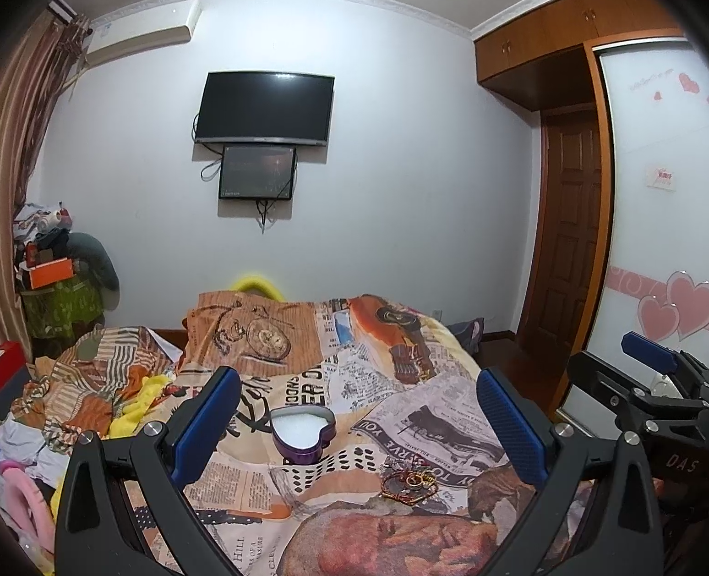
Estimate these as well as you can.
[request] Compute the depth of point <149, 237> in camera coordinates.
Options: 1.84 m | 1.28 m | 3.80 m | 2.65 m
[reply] 1.28 m
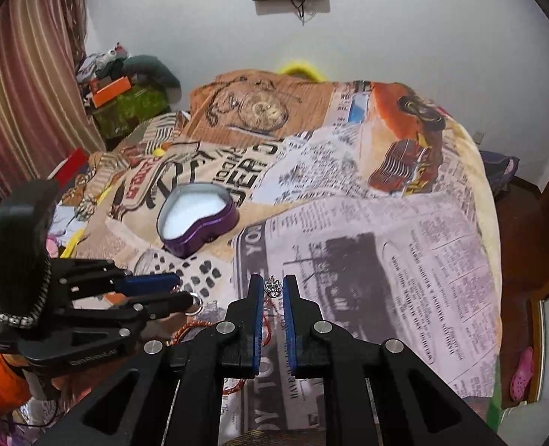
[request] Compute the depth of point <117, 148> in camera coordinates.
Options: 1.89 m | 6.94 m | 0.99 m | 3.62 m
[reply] 0.99 m
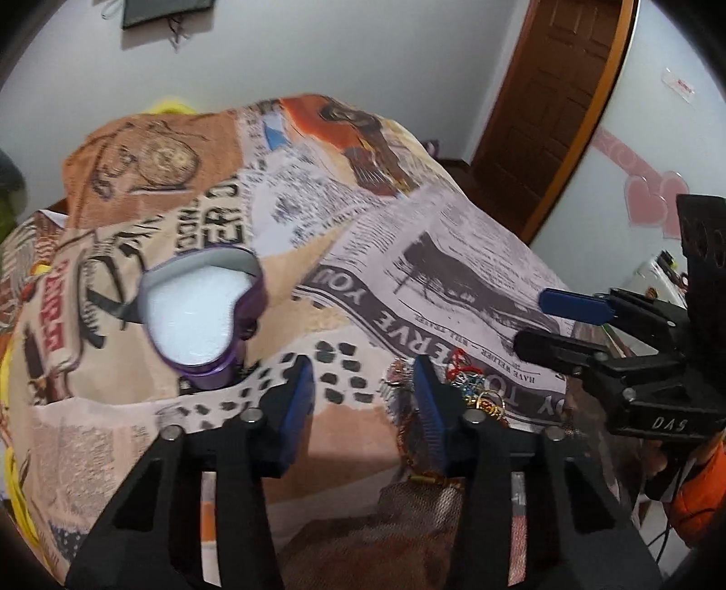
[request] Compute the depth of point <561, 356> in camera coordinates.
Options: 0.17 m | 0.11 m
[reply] 0.11 m
